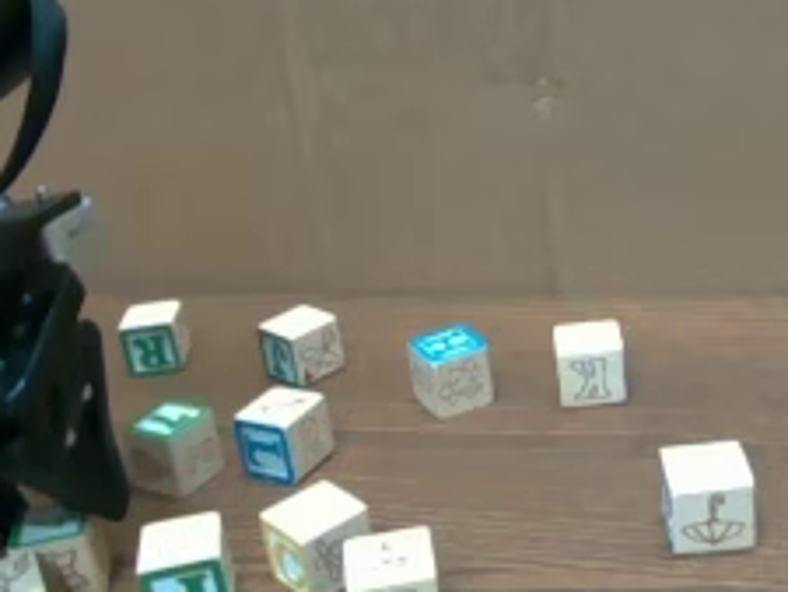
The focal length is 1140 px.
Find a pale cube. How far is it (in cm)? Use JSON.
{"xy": [702, 471], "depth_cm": 41.0}
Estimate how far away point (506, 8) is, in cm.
58.7
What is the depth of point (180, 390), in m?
0.593
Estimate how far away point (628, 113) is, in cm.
59.1
